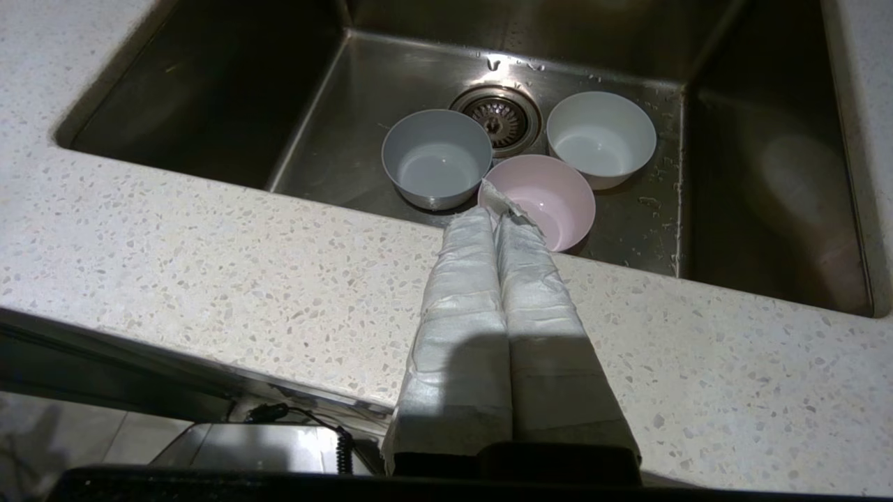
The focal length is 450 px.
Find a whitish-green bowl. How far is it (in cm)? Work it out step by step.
Pixel: (602, 134)
Edges: (562, 99), (639, 168)
Size in pixels = sqrt((639 - 562)^2 + (168 - 99)^2) = 103 px
True size ≈ 12.0 cm
Distance = focal length * true size / size in pixels = 450 * 12.0 / 103 = 52.4 cm
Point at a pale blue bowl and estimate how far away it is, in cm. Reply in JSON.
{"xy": [437, 156], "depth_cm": 53.0}
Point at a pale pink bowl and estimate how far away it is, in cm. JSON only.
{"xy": [547, 198], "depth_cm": 48.9}
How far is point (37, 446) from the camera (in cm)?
94.9
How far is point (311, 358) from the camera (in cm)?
21.6
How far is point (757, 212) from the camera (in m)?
0.366
